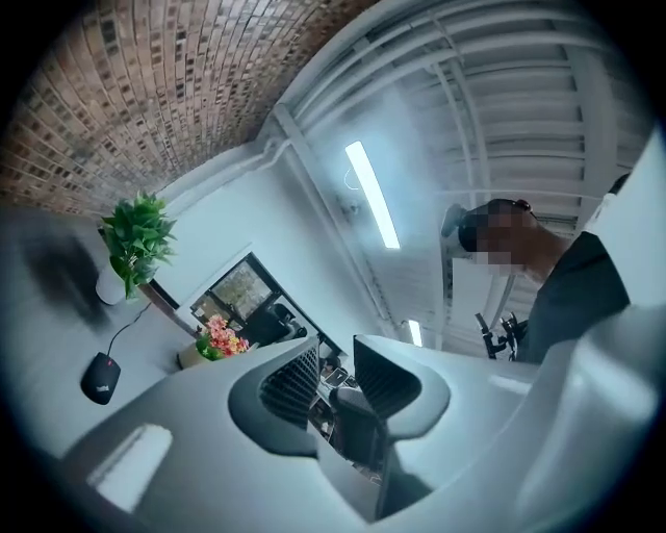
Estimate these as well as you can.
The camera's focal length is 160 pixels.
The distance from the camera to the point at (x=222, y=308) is 6.6 feet.
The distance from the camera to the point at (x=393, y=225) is 5.2 feet.
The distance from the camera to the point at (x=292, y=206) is 8.1 feet.
